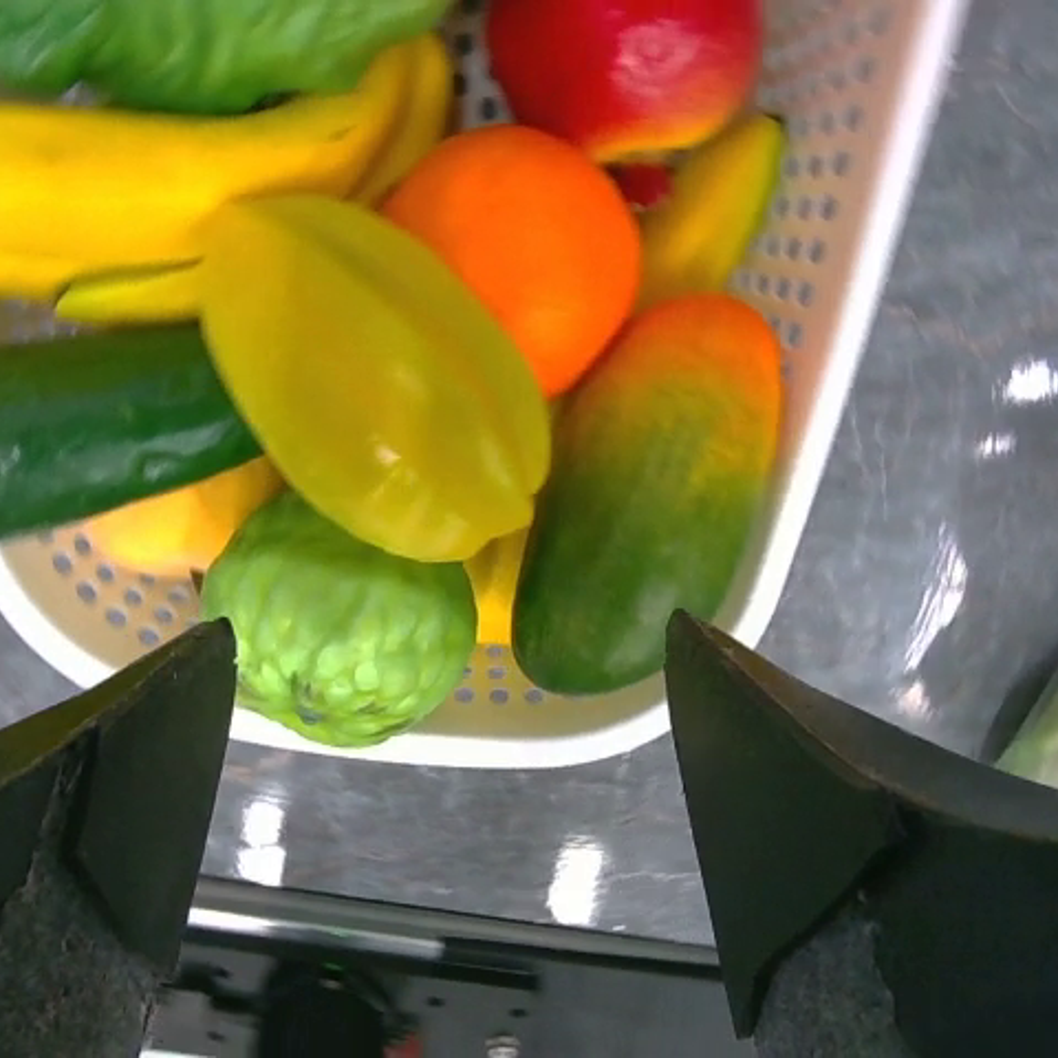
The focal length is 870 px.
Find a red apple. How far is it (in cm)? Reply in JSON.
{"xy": [629, 78], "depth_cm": 22.2}
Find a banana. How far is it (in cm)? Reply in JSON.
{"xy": [109, 188], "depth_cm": 17.9}
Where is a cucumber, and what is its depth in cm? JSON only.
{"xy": [1, 441], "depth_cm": 20.3}
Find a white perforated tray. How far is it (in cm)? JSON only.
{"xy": [854, 67], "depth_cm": 22.7}
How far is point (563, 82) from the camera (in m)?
0.229
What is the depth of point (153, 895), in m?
0.108
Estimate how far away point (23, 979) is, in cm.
7.7
